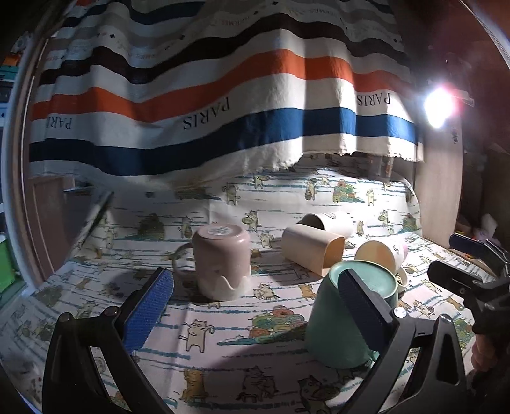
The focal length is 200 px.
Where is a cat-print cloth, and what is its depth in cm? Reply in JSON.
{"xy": [225, 357], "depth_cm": 16.0}
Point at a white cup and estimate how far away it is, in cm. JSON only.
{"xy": [337, 222], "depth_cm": 39.7}
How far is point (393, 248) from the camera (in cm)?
24.3
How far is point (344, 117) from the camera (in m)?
0.375
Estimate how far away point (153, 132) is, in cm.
37.5
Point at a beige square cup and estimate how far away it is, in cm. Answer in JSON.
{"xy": [316, 249], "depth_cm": 30.2}
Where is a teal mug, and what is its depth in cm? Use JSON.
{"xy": [333, 338], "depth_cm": 13.3}
